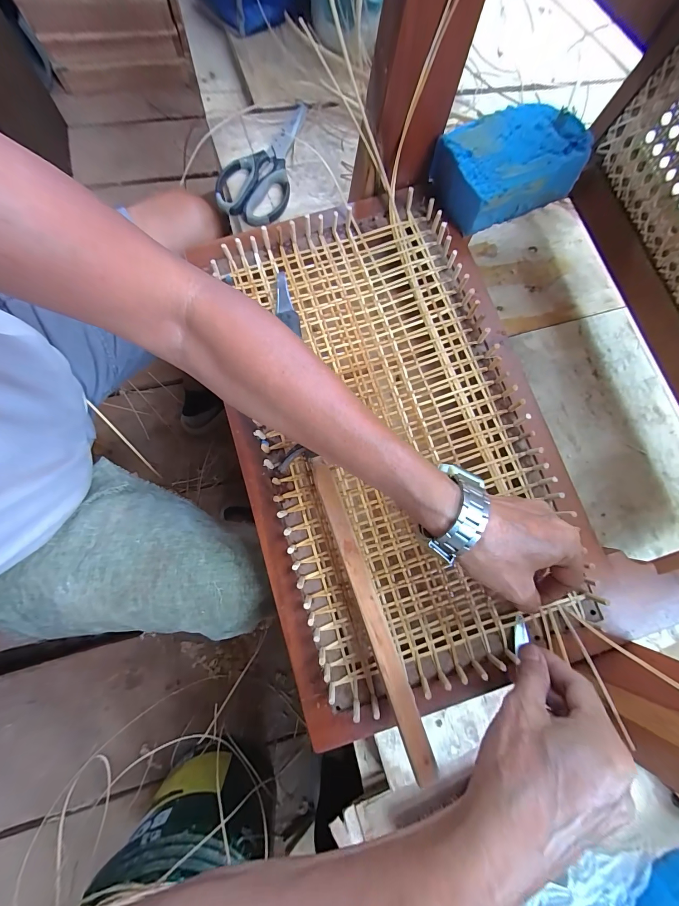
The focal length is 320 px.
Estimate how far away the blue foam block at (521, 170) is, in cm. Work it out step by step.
Edge pixels: (433, 194), (589, 131)
True span ≈ 17.4 cm
Span in pixels = √((589 - 433)² + (194 - 131)²) = 168 px
Depth = focal length · true span / span in pixels = 320 · 17.4 / 168 = 33.1 cm
